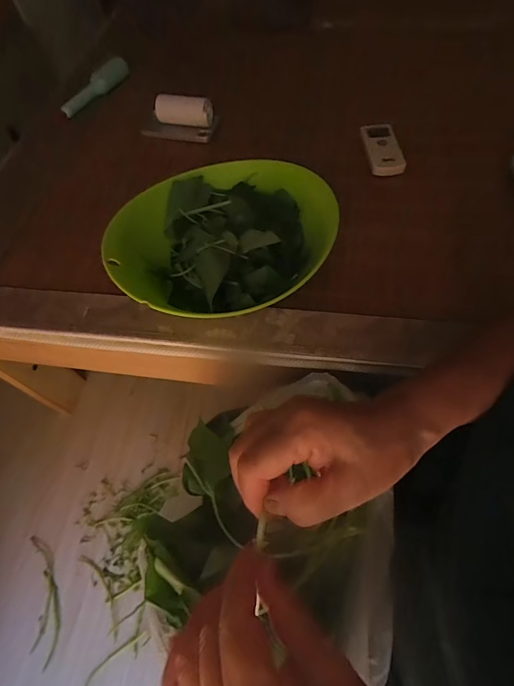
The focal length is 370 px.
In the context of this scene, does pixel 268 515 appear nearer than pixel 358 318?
Yes

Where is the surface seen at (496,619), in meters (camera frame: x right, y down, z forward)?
(0.143, 0.165, 0.216)

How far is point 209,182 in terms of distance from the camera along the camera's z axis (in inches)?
21.58

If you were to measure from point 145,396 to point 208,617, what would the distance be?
811 millimetres

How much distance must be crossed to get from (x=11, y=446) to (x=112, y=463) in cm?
36.3

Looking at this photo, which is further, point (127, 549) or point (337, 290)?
point (127, 549)

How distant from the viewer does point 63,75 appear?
4.938 feet

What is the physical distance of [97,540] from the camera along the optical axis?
0.830 meters

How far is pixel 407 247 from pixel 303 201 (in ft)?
0.593

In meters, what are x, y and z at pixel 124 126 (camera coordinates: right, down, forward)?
(-0.268, -0.441, 0.761)

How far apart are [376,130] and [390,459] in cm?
68.1

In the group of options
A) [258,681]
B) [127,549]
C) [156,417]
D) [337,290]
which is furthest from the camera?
[156,417]

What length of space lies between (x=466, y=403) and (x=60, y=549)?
905mm

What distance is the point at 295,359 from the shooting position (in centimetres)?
48.3

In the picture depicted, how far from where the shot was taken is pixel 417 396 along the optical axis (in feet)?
0.848

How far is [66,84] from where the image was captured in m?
1.513

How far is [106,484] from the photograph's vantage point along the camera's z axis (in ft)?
2.924

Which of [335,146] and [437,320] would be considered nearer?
[437,320]

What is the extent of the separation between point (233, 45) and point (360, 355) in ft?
1.827

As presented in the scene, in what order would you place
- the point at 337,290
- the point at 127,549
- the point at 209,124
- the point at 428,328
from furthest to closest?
1. the point at 127,549
2. the point at 209,124
3. the point at 337,290
4. the point at 428,328

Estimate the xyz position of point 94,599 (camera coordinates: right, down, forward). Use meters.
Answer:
(-0.337, 0.535, 0.786)

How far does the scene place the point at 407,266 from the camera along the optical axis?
1.765 feet

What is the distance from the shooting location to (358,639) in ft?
0.987
